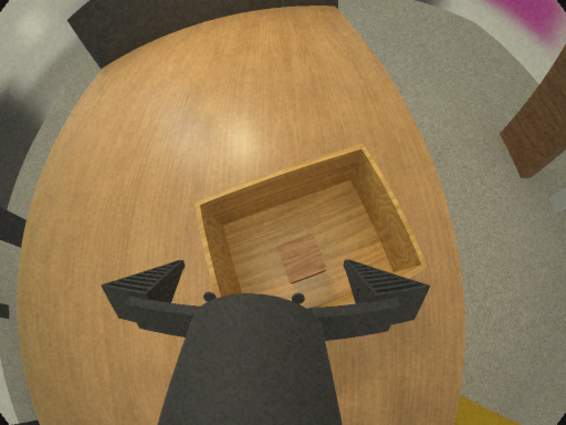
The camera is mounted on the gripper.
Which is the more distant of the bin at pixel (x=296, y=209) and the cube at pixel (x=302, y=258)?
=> the bin
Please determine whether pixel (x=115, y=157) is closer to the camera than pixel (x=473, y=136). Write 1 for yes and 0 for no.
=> 1
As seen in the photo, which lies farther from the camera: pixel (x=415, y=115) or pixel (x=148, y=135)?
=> pixel (x=415, y=115)
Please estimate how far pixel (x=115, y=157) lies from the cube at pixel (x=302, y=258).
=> 34 centimeters
